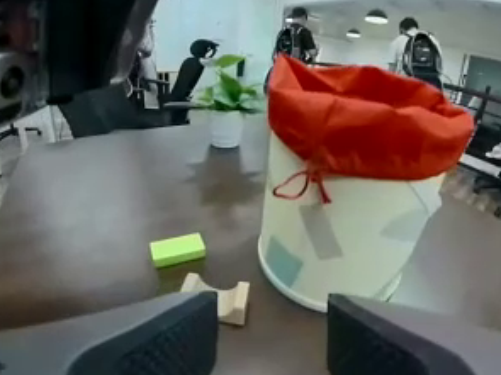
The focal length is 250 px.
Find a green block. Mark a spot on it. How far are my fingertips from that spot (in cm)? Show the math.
Where the fingertips would meet: pixel (255, 290), depth ≈ 10.7 cm
Green block: pixel (189, 248), depth ≈ 28.6 cm
Ahead = object depth − fingertip depth = 28.6 − 10.7 = 17.9 cm
Right of the fingertips ≈ -9.0 cm
Down from the fingertips ≈ 3.9 cm
Straight-line distance = √(ahead² + right² + down²) = √(17.9² + (-9.0)² + 3.9²) = 20.4 cm
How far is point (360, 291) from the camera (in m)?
0.221
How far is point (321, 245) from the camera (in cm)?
21.1
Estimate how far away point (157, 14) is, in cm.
355.5
